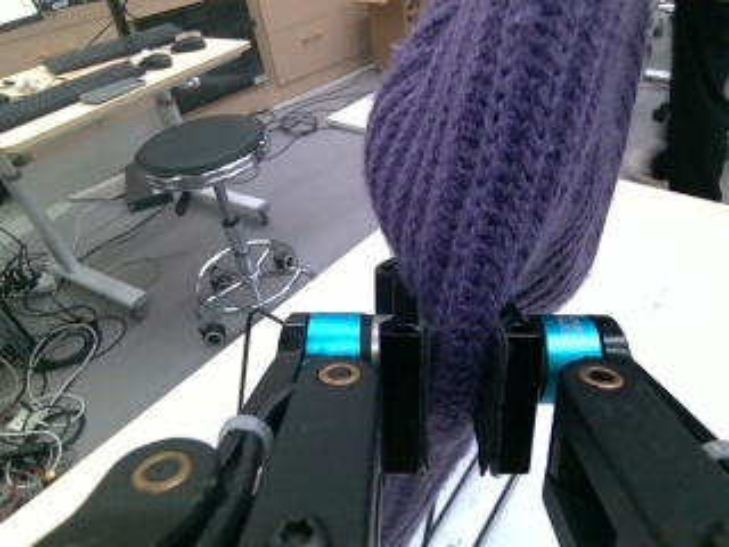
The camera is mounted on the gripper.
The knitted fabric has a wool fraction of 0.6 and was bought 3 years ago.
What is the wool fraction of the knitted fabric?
0.6
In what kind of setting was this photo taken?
It was taken in an indoor workspace, like a lab or office, with desks and cables around.
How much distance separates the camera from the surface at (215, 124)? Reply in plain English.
Depth: 127 centimetres.
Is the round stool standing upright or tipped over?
The stool is standing upright on its wheeled base.
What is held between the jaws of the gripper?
The gripper is holding a purple knitted item.
